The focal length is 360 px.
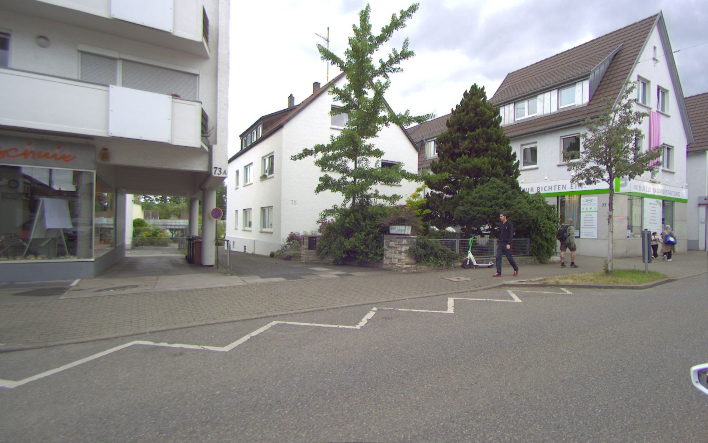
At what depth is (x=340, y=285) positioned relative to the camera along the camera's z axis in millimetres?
8771

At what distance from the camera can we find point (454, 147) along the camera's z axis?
17.1 m

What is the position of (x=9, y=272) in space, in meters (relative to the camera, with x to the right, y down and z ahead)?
(-8.22, 1.11, 8.59)

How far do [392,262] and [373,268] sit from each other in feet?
2.50

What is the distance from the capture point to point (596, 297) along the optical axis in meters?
7.89

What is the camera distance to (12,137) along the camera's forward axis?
8.52 m

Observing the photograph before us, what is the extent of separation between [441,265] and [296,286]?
5705mm

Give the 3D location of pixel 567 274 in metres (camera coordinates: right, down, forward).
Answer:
(6.19, 1.42, 10.66)

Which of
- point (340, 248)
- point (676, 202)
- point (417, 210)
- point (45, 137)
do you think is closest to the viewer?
point (45, 137)

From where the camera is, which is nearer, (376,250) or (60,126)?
(60,126)

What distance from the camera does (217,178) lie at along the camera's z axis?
11.6 meters

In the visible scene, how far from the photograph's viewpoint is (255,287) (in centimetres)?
826

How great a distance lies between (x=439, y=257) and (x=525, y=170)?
12534 millimetres

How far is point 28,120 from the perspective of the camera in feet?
25.8

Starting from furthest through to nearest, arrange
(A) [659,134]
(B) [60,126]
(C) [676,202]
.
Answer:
(C) [676,202] > (A) [659,134] > (B) [60,126]

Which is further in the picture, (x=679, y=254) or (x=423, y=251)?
(x=679, y=254)

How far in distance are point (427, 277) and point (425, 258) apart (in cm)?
182

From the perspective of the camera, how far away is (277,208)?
19657 millimetres

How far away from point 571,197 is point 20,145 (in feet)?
73.9

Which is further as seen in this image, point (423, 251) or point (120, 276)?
point (423, 251)

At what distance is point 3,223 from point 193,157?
309 inches

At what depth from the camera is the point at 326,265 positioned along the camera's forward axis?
1180 centimetres

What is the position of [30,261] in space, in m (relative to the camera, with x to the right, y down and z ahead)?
(-7.89, 0.86, 8.79)
